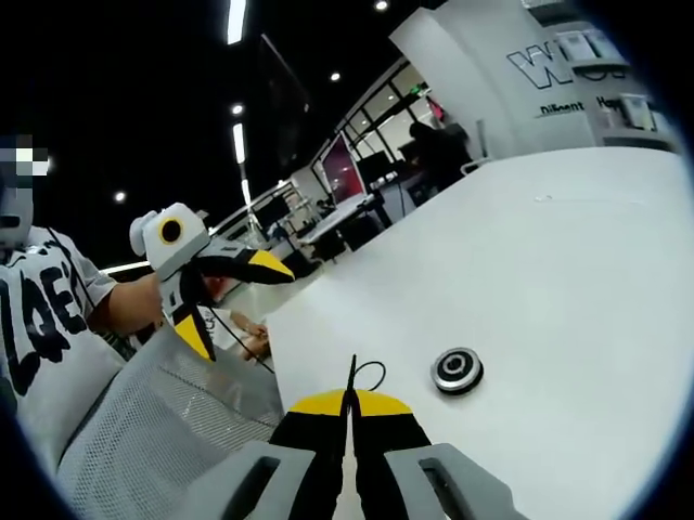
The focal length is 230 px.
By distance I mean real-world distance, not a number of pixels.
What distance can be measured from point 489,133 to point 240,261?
236.8 centimetres

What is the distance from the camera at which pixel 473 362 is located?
0.153 m

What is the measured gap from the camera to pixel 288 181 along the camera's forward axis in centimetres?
475.5

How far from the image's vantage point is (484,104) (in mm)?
1395

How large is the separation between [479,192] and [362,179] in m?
0.361

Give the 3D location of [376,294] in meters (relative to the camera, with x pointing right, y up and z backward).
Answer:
(0.046, -0.031, -0.381)

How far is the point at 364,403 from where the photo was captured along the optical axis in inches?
3.40

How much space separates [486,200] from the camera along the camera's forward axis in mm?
480

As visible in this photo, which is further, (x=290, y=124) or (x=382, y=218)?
(x=290, y=124)

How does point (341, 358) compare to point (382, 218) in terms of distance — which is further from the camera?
point (382, 218)

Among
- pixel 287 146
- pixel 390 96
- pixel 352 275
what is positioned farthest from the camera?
pixel 287 146

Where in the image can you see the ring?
(365, 377)

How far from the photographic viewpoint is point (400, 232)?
2.016 feet

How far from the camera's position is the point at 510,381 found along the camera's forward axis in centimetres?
13.4

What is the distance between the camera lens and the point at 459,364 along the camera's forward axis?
161 mm

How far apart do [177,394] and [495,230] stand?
1.755 ft

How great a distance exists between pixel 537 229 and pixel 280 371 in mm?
465

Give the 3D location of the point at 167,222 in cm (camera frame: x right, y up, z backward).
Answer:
(-18.8, 5.5, -17.9)
